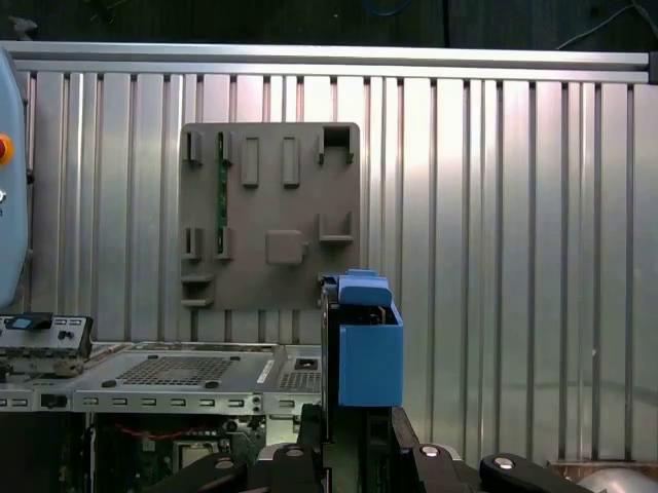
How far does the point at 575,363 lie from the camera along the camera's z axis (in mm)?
480

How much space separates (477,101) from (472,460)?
42.8 cm

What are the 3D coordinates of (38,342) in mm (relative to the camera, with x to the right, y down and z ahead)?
(-246, 77, 340)

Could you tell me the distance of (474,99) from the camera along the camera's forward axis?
0.48 m

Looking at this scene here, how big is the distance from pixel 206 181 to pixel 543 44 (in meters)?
1.34

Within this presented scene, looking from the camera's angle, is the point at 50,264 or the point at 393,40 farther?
the point at 393,40

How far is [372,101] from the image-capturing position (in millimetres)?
480

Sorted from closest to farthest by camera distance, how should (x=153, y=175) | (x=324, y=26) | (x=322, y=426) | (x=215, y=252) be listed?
(x=322, y=426) < (x=215, y=252) < (x=153, y=175) < (x=324, y=26)

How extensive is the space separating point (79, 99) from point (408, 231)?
41.7cm

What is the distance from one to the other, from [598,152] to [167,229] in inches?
20.64

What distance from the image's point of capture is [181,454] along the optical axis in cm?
45.2

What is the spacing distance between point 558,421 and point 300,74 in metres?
0.51

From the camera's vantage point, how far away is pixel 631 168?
1.597 ft

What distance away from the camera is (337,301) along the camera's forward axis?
0.447 ft

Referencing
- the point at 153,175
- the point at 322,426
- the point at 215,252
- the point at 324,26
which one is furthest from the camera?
the point at 324,26

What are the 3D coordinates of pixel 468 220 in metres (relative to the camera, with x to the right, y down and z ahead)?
(0.164, -0.037, 0.481)

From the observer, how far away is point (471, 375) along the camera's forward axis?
0.48m

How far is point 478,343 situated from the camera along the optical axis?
0.48m

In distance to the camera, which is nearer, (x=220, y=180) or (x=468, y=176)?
(x=220, y=180)

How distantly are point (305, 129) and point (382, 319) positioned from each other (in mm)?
376

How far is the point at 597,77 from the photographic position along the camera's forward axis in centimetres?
48.2

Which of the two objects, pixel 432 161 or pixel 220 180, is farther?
pixel 432 161

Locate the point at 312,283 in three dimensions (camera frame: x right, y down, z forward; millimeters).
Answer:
(-20, 37, 471)
